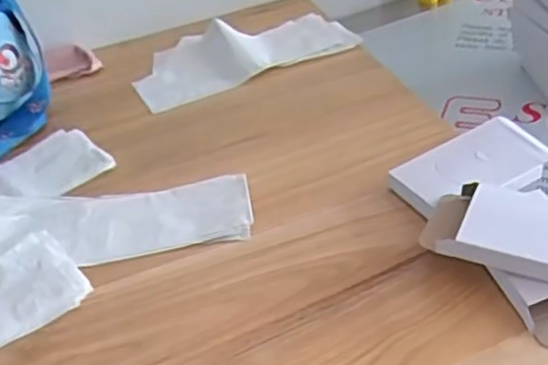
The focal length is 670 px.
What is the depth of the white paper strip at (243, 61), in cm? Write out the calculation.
Endpoints: (135, 91), (337, 23)
Physical size ~ 27.1 cm
Size in pixels = sqrt((337 - 135)**2 + (91 - 23)**2) = 213 px
Depth = focal length * physical size / size in pixels = 670 * 27.1 / 213 = 85.2 cm
